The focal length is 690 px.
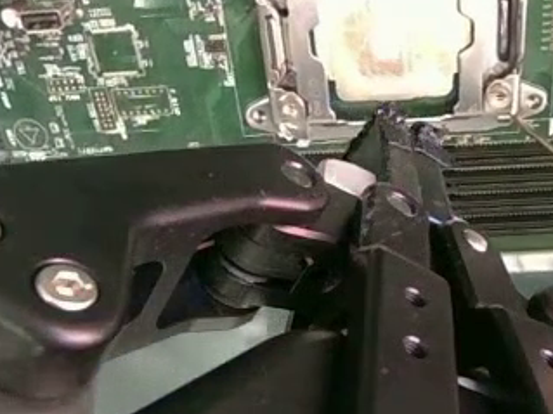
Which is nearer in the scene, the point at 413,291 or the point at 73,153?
the point at 413,291

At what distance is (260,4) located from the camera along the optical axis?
0.703 ft

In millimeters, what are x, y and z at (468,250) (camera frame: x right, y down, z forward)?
(33, 8, 117)

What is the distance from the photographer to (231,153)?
0.107 meters

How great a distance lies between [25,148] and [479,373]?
0.688ft

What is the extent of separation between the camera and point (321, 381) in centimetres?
8.0

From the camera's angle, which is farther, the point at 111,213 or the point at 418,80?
the point at 418,80

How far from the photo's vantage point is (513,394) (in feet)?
0.278

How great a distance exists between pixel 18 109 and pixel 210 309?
17.5cm

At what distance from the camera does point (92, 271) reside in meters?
0.075

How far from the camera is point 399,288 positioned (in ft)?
0.298

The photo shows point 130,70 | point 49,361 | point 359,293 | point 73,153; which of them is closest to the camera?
point 49,361

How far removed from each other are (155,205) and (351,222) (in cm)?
3.9

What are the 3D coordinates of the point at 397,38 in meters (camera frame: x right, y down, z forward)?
(0.038, -0.053, 0.211)

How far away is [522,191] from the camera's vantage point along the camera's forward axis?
0.794 ft

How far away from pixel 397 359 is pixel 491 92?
6.33 inches

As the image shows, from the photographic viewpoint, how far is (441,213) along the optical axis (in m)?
0.128

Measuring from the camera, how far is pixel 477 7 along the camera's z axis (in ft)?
0.667

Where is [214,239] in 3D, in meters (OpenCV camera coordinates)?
(-0.009, 0.005, 0.106)

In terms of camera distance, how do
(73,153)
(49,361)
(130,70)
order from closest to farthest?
(49,361) → (130,70) → (73,153)

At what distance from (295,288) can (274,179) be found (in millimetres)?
19

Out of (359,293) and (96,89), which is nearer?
(359,293)
